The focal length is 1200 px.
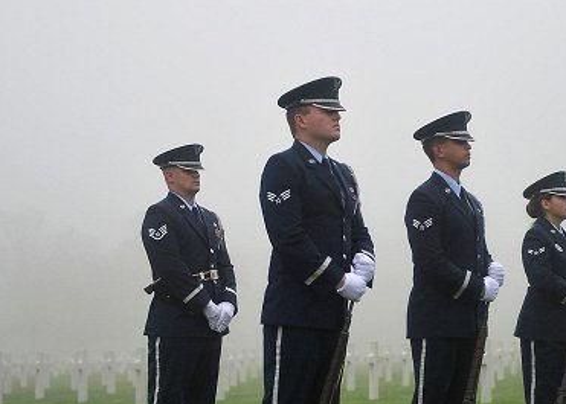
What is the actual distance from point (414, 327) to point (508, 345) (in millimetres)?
29261

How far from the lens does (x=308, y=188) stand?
759 cm

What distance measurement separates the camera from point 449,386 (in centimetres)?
867

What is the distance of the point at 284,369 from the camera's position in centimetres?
732

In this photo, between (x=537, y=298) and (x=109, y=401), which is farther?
(x=109, y=401)

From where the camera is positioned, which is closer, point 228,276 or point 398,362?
point 228,276

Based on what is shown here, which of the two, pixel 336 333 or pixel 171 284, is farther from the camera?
pixel 171 284

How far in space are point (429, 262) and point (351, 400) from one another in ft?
62.7

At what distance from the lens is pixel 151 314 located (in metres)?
9.95

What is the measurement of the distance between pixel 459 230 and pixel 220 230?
243 centimetres

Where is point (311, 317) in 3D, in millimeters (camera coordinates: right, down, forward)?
(178, 715, 7378)

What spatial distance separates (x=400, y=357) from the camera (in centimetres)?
3492

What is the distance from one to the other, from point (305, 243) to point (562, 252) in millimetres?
3986

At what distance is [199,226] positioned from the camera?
397 inches

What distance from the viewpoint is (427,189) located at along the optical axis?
8.90 metres

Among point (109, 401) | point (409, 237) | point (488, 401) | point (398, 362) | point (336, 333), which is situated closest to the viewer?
point (336, 333)

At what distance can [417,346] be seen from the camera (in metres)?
8.85

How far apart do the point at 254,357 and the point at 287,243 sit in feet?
116

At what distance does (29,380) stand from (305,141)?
36.3 metres

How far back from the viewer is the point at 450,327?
28.5 feet

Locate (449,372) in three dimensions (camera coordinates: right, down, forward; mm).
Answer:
(1216, 1251, 8675)

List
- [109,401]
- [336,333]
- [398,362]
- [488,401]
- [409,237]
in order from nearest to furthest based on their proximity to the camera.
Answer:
[336,333], [409,237], [488,401], [109,401], [398,362]

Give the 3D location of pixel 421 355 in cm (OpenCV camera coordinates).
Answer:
(103, 114, 879)
